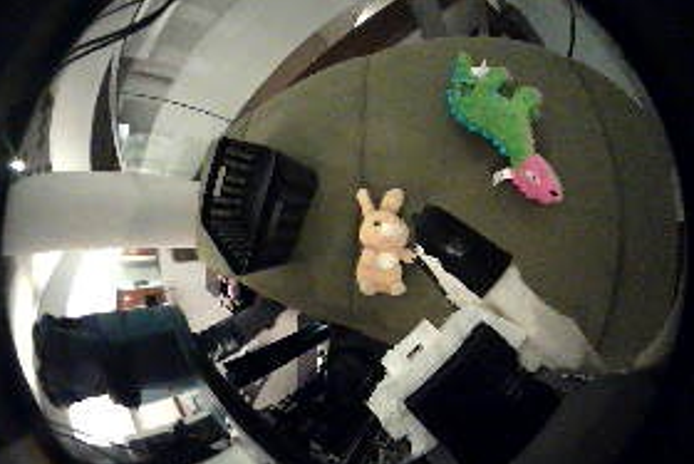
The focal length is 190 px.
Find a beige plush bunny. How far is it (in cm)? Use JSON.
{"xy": [382, 239], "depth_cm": 28.2}
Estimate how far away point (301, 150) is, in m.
0.467
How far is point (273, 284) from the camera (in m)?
0.554
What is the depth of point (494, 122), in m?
0.186
